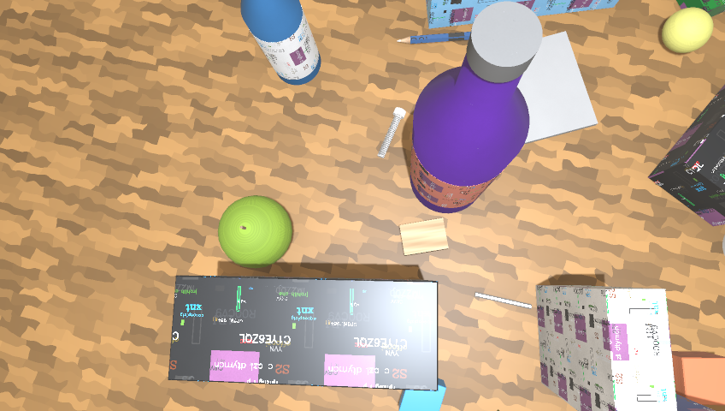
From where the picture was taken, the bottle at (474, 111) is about 26.3 cm away.
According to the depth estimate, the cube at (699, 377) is 42.1 cm from the camera.
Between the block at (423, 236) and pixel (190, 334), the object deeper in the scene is the block at (423, 236).
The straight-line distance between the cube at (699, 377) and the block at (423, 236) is 26.6 cm.
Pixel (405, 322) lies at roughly 28.7 cm from the camera.
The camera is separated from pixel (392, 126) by 50.9 cm.
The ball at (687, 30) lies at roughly 46.7 cm from the camera.
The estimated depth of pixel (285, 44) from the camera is 44.5 cm.
